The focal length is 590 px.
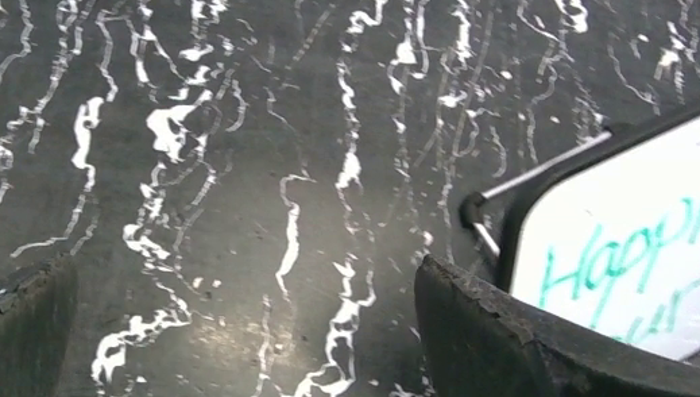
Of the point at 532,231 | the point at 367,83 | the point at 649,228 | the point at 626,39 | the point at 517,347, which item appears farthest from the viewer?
the point at 626,39

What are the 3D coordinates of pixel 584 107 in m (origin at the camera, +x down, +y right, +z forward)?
(-0.069, 0.175, 0.475)

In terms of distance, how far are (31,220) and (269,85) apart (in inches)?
7.16

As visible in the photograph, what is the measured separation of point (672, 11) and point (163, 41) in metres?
0.427

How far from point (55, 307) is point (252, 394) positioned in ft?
0.750

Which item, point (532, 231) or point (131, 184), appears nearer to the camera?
point (532, 231)

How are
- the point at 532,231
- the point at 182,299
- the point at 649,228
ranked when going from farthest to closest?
1. the point at 182,299
2. the point at 649,228
3. the point at 532,231

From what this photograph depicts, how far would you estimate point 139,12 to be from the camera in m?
0.399

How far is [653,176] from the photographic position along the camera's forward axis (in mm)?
238

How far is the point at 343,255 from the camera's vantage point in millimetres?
378

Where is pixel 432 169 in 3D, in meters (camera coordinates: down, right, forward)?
(-0.020, 0.055, 0.419)

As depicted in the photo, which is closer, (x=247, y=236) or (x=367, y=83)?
(x=247, y=236)

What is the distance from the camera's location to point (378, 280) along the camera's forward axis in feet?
1.242

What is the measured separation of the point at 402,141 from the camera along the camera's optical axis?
42.0 centimetres

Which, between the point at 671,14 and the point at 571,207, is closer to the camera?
the point at 571,207

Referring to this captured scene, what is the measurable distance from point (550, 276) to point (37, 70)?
0.331 metres

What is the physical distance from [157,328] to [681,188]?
0.875ft

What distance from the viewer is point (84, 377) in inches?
12.14

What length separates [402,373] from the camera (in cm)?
36.2

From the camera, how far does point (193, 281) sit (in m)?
0.345

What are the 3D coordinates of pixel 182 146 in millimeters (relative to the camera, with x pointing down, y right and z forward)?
(-34, -110, 373)

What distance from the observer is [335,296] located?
36.7cm

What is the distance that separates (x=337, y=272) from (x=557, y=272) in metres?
0.159
